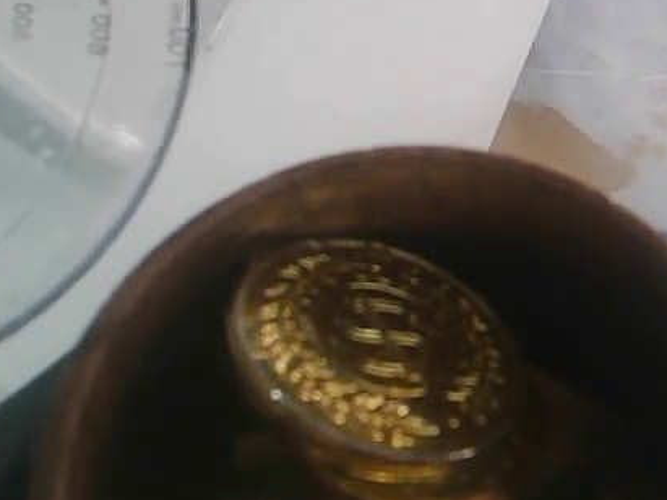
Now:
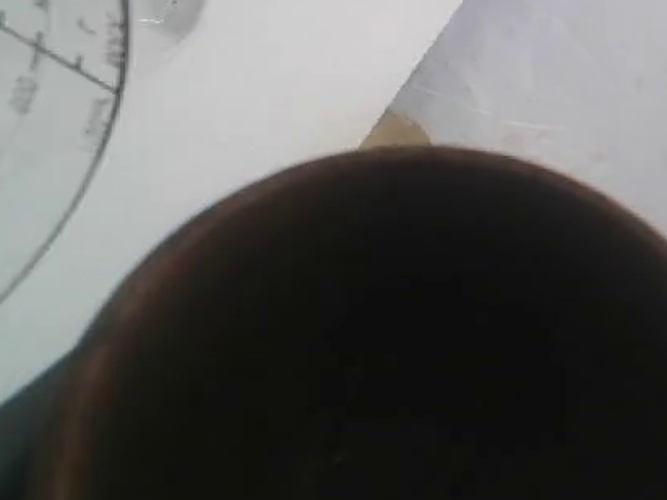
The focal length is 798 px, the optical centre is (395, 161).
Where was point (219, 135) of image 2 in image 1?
[348, 115]
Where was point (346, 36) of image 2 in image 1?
[453, 7]
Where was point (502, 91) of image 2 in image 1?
[632, 50]
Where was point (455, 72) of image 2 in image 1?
[575, 46]
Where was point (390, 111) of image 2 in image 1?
[514, 101]
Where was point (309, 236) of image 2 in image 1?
moved
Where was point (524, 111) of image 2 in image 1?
[663, 62]
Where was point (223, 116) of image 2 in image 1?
[347, 93]
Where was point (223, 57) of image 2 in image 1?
[332, 23]
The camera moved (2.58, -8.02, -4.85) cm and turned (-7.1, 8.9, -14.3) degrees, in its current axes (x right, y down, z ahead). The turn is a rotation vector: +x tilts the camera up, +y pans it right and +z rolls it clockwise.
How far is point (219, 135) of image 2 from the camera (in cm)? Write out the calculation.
Same point in image 1: (348, 115)
Lens distortion: small
With the camera's turn undone = (348, 115) rotated by (7.1, -8.9, 14.3) degrees = (247, -13)
Shift in y = -13 - 135 = -148 px
Pixels from centre = -13 - 161 = -174 px
Depth = (focal length · move down - pixels from centre · move ahead) / shift = (798 · (-8.02) - (-174) · (-4.85)) / (-148) = (-6399.96 - 843.9) / (-148) = -7243.86 / (-148) = 48.9 cm
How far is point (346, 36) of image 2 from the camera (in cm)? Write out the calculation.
Same point in image 1: (453, 7)
Lens distortion: small
With the camera's turn undone = (453, 7) rotated by (7.1, -8.9, 14.3) degrees = (380, -93)
Shift in y = -93 - 36 = -129 px
Pixels from centre = -93 - 161 = -254 px
Depth = (focal length · move down - pixels from centre · move ahead) / shift = (798 · (-8.02) - (-254) · (-4.85)) / (-129) = (-6399.96 - 1231.9) / (-129) = -7631.86 / (-129) = 59.2 cm
